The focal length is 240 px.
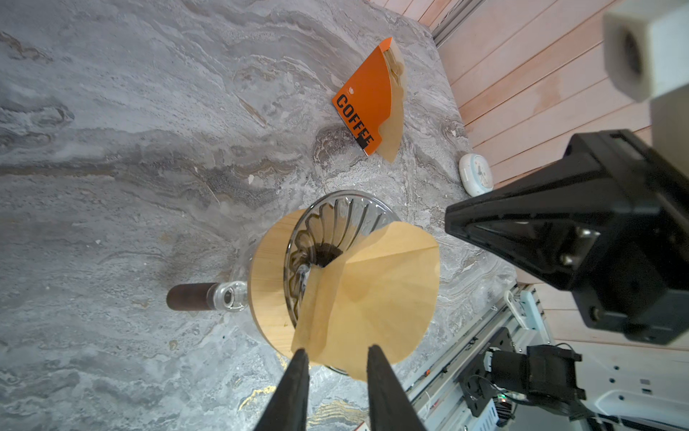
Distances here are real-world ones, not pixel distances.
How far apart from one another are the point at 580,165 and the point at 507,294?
0.563 metres

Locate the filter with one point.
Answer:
(372, 298)

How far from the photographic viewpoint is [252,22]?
0.376 metres

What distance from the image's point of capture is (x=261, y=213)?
31.6 centimetres

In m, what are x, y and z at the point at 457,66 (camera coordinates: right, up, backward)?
(0.355, 0.429, -0.716)

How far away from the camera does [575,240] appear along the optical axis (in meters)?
0.136

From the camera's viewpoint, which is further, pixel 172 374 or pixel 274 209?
pixel 274 209

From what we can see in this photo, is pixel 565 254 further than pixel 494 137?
No

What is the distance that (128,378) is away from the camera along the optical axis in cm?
21.7

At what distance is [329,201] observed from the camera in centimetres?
16.2

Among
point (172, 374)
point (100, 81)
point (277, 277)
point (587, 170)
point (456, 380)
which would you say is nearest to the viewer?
point (587, 170)

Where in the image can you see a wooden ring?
(268, 268)

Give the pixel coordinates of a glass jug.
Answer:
(227,298)

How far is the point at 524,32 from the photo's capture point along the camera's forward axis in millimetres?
589

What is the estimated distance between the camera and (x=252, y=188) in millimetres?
318

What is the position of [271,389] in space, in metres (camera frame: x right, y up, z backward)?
(-0.075, -0.178, -0.276)

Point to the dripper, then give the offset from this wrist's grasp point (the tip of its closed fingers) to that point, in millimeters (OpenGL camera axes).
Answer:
(327, 227), offset (-7, 47, -82)

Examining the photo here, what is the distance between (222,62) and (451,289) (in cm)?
53.4

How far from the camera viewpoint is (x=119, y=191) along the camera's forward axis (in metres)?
0.244

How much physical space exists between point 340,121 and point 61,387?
438 millimetres

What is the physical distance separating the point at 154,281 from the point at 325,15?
51.4cm
